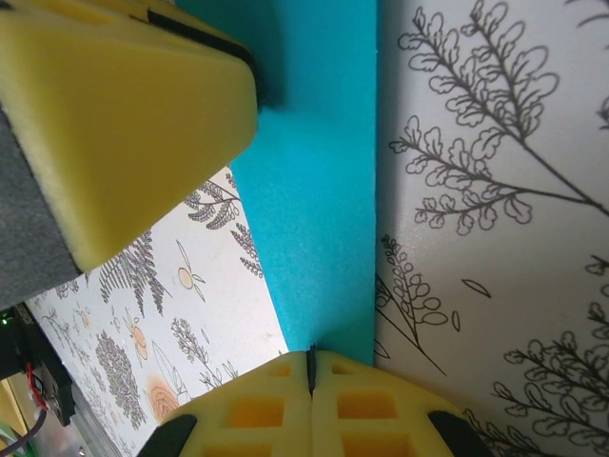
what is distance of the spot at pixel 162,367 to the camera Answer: 16.6 cm.
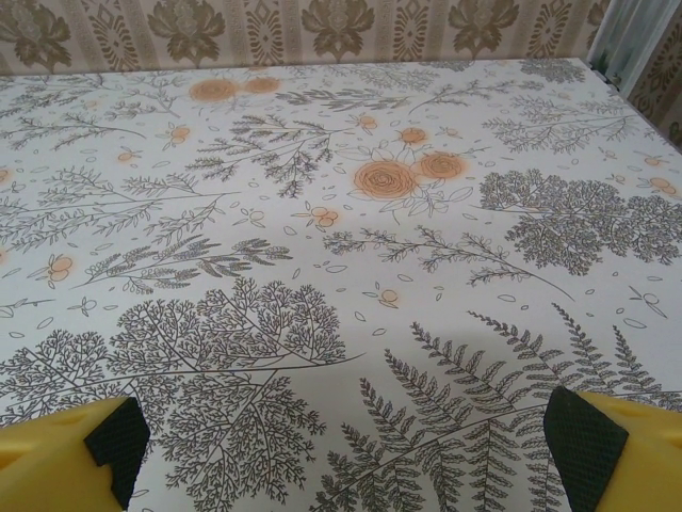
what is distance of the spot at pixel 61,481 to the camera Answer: 6.7 cm.
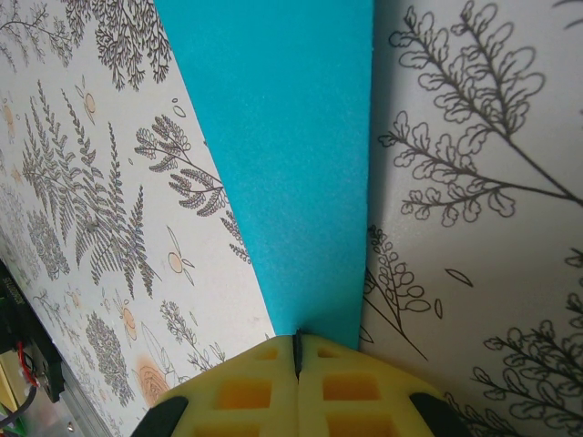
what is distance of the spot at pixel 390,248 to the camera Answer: 7.0 cm.
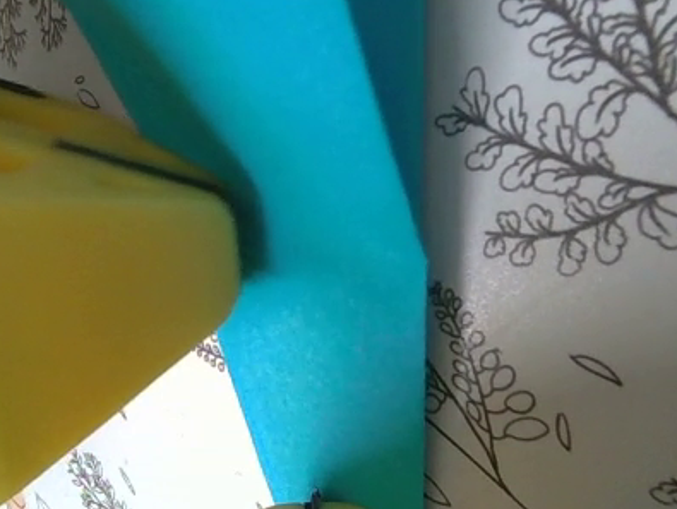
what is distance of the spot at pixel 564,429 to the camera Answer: 6.7 cm.
